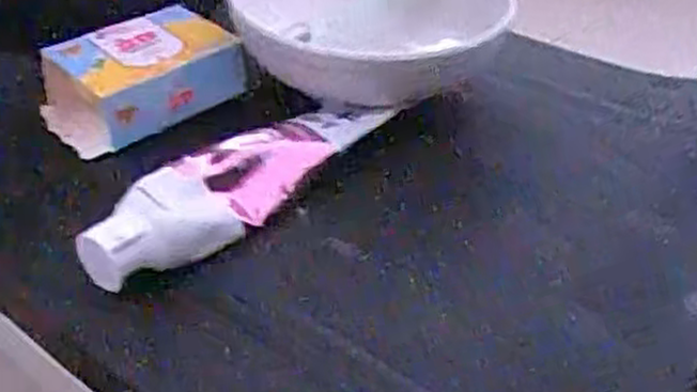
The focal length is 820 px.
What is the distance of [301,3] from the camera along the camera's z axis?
0.543 meters

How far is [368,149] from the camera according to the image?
449mm

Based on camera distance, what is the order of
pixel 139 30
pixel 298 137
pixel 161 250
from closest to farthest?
pixel 161 250
pixel 298 137
pixel 139 30

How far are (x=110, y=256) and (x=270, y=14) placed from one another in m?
0.239

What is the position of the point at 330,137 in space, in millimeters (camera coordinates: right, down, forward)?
(-10, -32, 455)

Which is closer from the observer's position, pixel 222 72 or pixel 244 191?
pixel 244 191

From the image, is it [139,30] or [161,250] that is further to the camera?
[139,30]

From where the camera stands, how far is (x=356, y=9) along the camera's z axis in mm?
549

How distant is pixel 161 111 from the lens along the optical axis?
1.568ft

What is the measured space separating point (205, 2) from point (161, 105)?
86 millimetres

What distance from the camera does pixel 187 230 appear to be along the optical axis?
0.394m

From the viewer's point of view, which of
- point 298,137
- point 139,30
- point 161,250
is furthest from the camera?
point 139,30

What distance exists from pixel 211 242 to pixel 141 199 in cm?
4.0

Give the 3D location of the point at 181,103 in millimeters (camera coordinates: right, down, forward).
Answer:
(-97, -54, 477)

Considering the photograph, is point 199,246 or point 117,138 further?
point 117,138

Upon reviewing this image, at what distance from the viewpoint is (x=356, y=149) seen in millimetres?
451

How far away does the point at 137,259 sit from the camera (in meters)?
0.373

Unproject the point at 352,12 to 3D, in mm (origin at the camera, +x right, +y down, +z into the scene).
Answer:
(2, -122, 552)

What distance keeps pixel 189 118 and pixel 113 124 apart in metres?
0.044

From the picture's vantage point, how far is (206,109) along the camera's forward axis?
0.487 m

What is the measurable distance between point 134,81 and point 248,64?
6.5 cm

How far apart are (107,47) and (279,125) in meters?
0.122

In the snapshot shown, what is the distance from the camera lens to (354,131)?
461 millimetres
